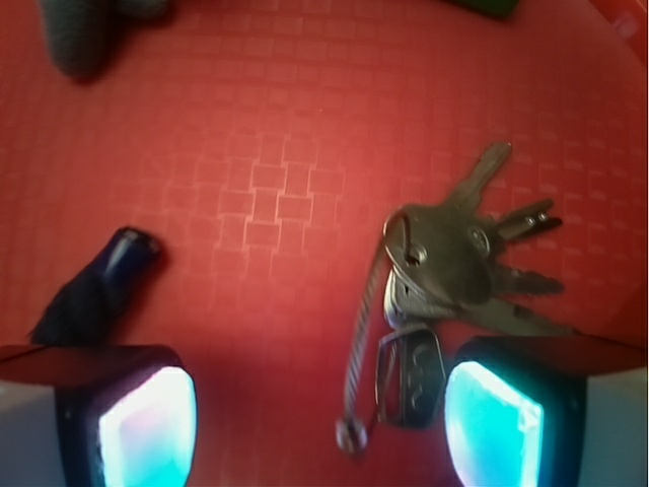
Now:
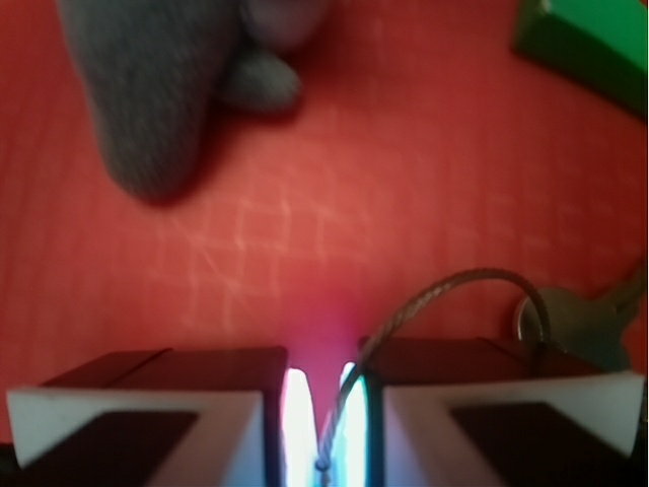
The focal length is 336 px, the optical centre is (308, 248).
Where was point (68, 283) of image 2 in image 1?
[27, 141]
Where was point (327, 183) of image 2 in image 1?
[189, 62]
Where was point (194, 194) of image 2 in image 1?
[104, 77]
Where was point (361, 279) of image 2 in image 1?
[210, 122]
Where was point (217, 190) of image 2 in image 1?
[119, 73]
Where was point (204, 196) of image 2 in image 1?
[110, 78]
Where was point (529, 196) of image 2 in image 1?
[335, 62]
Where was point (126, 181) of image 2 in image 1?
[57, 66]
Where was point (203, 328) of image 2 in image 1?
[107, 159]
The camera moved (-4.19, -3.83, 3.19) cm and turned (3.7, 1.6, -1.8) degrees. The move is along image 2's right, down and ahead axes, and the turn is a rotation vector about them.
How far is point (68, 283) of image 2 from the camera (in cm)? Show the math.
Same point in image 1: (27, 141)
Lens distortion: too large to triangulate
Estimated depth ≈ 6.7 cm
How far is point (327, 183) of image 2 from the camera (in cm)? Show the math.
Same point in image 1: (189, 62)
Lens distortion: small
Without the rotation = (189, 62) rotated by (-3.7, -1.6, 1.8) degrees = (188, 84)
Disparity in x = 188 − 327 = -139 px
Pixels from centre = 188 − 308 = -120 px
Depth = (focal length × move right − pixels from centre × move ahead) / disparity = (336 × (-4.19) − (-120) × 3.19) / (-139) = (-1407.84 − (-382.8)) / (-139) = -1025.04 / (-139) = 7.4 cm
